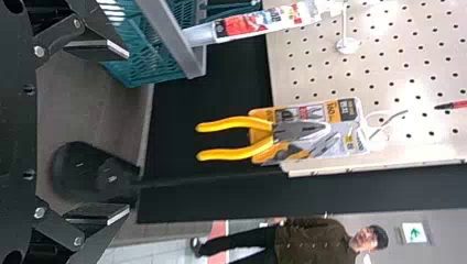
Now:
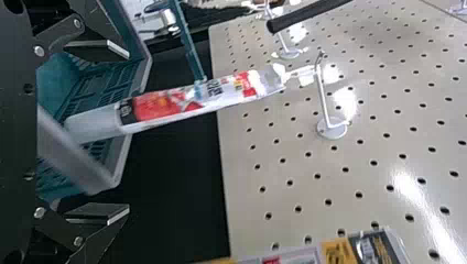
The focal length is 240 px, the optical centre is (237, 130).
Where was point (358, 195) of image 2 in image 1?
[352, 89]
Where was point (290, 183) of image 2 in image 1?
[312, 80]
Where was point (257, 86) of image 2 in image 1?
[302, 16]
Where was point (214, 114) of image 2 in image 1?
hidden
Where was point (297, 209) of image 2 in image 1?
[315, 95]
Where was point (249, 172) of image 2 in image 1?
[287, 71]
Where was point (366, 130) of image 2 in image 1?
[369, 49]
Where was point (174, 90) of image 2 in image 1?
[248, 15]
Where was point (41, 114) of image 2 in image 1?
[178, 29]
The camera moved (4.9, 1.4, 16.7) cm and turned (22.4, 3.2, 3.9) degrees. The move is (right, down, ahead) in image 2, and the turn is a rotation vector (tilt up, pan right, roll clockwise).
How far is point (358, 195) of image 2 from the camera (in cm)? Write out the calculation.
Match in image 1: (352, 89)
Lens distortion: small
Corrected for the turn = (352, 89) rotated by (-22.4, -3.2, -3.9) degrees = (337, 177)
Disparity in x = 337 − 358 = -21 px
Pixels from centre = 337 − 237 = 100 px
Depth = (focal length × move right − pixels from centre × move ahead) ÷ disparity = (240 × 4.9 − 100 × 16.7) ÷ (-21) = (1176 − 1670) ÷ (-21) = -494 ÷ (-21) = 23.5 cm
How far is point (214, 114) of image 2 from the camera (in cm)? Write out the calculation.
Match in image 1: hidden, so can't triangulate
Depth ≈ 39.3 cm
